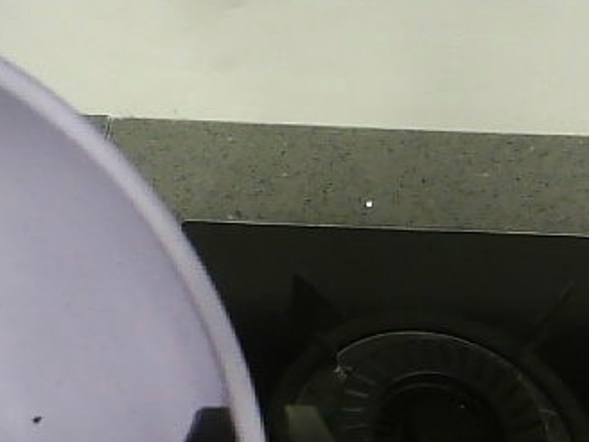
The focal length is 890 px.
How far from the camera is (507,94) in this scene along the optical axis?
63.2cm

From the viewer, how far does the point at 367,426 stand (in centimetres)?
44.8

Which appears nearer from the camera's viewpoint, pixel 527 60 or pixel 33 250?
pixel 33 250

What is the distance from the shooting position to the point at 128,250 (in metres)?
0.144

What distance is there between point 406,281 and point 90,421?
0.408 metres

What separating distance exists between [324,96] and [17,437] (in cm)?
49.4

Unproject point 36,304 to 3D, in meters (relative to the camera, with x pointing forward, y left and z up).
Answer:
(0.156, 0.046, -0.015)

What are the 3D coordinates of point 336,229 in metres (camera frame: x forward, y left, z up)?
(0.578, -0.027, -0.005)

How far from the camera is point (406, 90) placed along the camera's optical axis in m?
0.628

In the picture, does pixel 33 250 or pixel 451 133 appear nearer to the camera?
pixel 33 250

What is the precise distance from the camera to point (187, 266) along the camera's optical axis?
0.396ft

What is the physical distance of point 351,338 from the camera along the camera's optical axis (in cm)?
50.7

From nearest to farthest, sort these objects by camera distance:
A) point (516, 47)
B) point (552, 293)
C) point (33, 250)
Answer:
point (33, 250), point (552, 293), point (516, 47)

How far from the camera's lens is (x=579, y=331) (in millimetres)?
535

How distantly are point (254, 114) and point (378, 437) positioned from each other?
0.907ft

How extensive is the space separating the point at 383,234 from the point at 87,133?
1.498ft

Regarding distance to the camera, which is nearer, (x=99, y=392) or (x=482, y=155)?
(x=99, y=392)

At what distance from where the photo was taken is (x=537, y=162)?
2.089 feet

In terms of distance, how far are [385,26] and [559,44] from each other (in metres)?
0.117

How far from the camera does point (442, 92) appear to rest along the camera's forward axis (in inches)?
24.80

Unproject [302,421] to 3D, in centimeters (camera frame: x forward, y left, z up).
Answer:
(11.0, -0.1, -2.5)

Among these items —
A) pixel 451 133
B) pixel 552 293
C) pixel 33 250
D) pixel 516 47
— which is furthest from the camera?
pixel 451 133

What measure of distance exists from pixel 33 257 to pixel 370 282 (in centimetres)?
40.6
